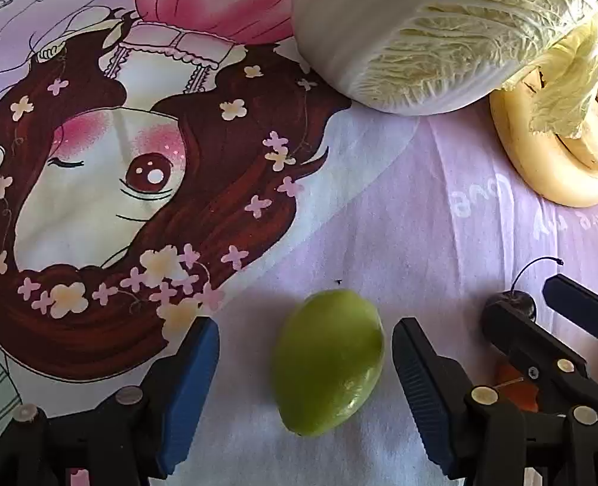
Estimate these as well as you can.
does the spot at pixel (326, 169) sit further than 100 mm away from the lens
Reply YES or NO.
YES
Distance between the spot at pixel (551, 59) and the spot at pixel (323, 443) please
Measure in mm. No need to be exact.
184 mm
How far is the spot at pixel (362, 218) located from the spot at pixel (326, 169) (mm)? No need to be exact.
28 mm
